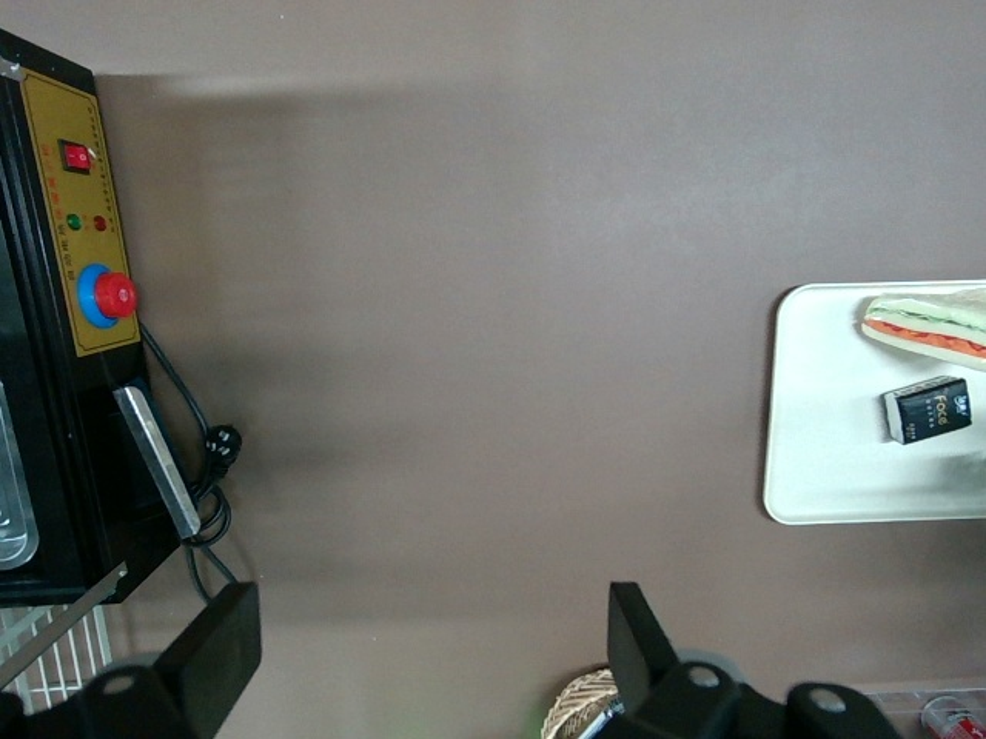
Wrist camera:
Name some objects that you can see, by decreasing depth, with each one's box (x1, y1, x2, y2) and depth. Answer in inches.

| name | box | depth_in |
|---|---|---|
| white wire rack | [0, 565, 126, 713] | 24.5 |
| white tray | [764, 282, 986, 525] | 23.9 |
| small black box | [883, 376, 972, 445] | 22.2 |
| sandwich | [861, 288, 986, 370] | 20.2 |

